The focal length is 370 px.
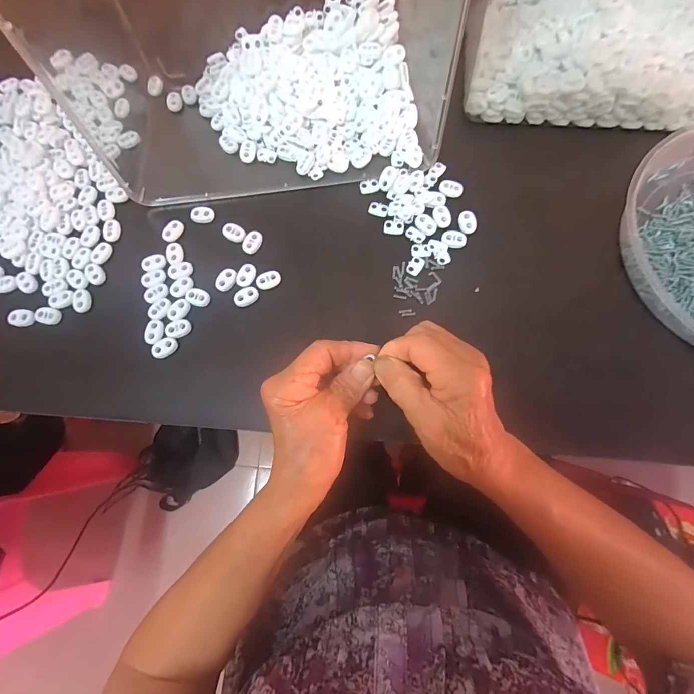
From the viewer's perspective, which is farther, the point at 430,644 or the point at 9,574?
the point at 9,574

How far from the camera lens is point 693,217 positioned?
13.29 inches

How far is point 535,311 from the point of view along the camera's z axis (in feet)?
1.138

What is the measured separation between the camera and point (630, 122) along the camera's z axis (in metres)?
0.368

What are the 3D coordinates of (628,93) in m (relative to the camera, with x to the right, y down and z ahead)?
(0.250, -0.225, 0.329)

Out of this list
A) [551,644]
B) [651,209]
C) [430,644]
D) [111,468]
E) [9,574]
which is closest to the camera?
[430,644]

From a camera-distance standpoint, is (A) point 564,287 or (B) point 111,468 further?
(B) point 111,468

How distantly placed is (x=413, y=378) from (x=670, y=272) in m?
0.261

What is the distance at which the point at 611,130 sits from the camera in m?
0.376

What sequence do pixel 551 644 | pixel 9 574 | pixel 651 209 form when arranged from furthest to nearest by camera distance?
1. pixel 9 574
2. pixel 651 209
3. pixel 551 644

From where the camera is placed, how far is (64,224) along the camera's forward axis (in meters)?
0.359

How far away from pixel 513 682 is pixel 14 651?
1051mm

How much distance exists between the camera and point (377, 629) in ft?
0.853

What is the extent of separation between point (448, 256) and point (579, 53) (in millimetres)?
218

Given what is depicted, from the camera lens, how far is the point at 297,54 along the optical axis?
36.3 centimetres

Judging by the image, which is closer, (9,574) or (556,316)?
(556,316)

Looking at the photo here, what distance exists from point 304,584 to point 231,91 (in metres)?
0.486

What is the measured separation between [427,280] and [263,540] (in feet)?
0.819

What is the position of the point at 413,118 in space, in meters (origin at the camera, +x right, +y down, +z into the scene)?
(0.065, -0.225, 0.365)

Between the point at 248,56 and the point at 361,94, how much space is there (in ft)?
0.390

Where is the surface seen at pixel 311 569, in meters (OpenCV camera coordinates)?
(-0.034, 0.217, 0.357)

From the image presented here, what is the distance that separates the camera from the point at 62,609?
84.8 cm

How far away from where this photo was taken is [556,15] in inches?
14.33
